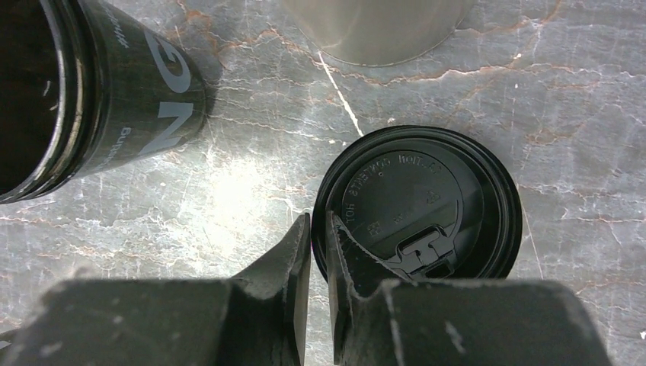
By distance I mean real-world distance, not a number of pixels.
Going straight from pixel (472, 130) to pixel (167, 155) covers one hundred eighty-three millimetres.
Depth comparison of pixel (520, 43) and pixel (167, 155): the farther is pixel (167, 155).
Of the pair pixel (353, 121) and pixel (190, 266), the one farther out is pixel (190, 266).
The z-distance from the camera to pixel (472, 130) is one hundred seventy-three millimetres.
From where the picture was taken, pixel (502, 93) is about one hundred sixty-eight millimetres away.
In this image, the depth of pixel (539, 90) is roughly one hundred sixty-four millimetres.
